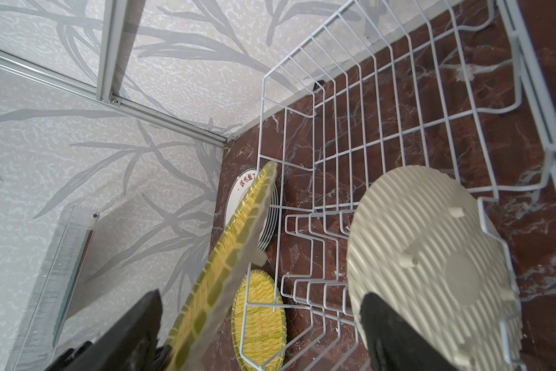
Please determine whether the yellow woven plate at column 265, row 341 is within 31 cm of the gripper's fingertips in straight-line distance.
Options: Yes | No
No
So, is the ribbed cream plate at column 423, row 257 currently right of my fingers?
Options: No | Yes
Yes
To reach where the ribbed cream plate at column 423, row 257 sits, must the yellow woven plate at column 265, row 341 move closer to the camera or farther from the camera?
Options: closer | farther
closer
To bring the ribbed cream plate at column 423, row 257 over to the yellow woven plate at column 265, row 341, does the robot need to move it down or up in the image?
Options: up | down
down
